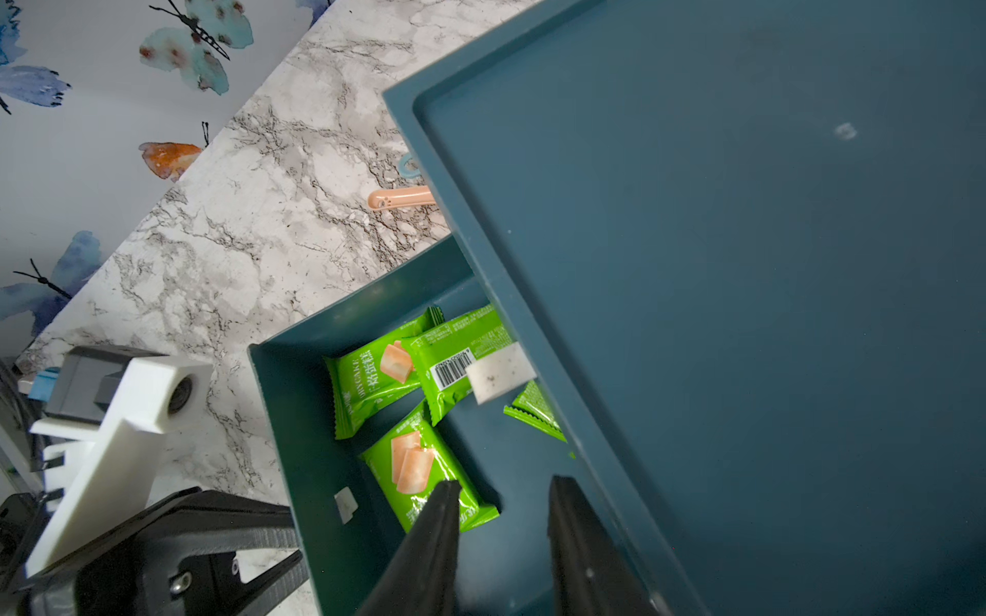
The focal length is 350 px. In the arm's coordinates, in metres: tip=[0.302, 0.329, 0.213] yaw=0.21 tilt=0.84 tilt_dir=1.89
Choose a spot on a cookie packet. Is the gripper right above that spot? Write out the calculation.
Cookie packet: pixel (409, 460)
Where the gripper would land: (520, 474)
Error right in the picture ≈ -0.066 m
Error up in the picture ≈ 0.006 m
Picture right, in the arm's axes = (cos(yaw), sin(yaw)) = (cos(0.21), sin(0.21)) = (0.978, 0.208)
Picture up, in the arm's axes = (-sin(yaw), cos(yaw)) = (-0.208, 0.978)
Move = error right × picture right + error up × picture up = -0.066 × (0.978, 0.208) + 0.006 × (-0.208, 0.978) = (-0.066, -0.008) m
Target = tip + move = (0.302, 0.329) + (-0.066, -0.008) = (0.236, 0.321) m
Distance to move = √((-0.066)² + (-0.008)²) = 0.066 m
Lined up (within 0.02 m)? 0.066 ≥ 0.02, so no
